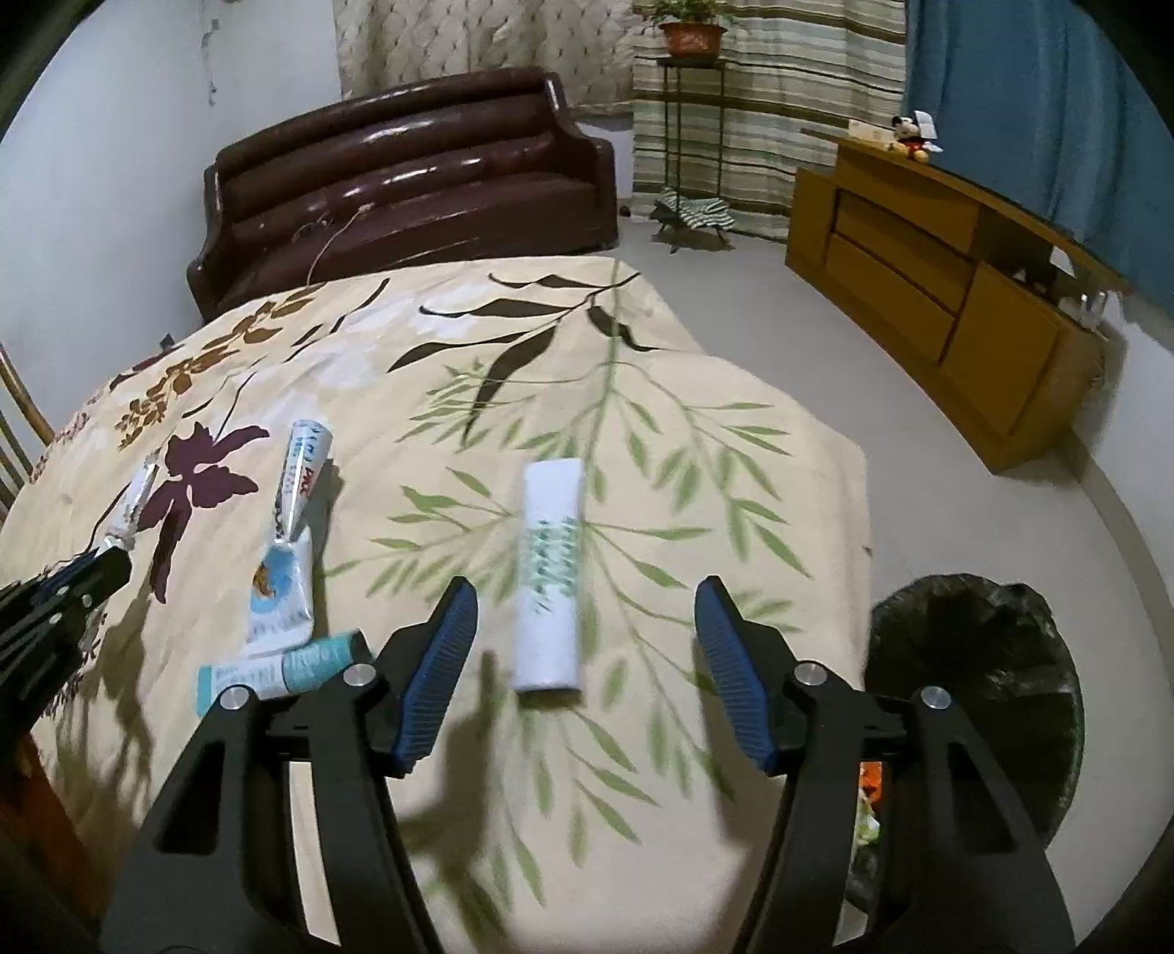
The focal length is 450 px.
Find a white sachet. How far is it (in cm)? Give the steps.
Location: (551, 579)
Edges: (516, 576), (579, 577)
Size in the image = sqrt((579 - 516)^2 + (577 - 576)^2) = 63 px
Real size ≈ 2.1 cm
Distance = focal length * real size / size in the image = 450 * 2.1 / 63 = 15.0 cm
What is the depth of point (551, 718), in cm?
11.8
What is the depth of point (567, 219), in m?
1.751
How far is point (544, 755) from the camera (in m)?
0.110
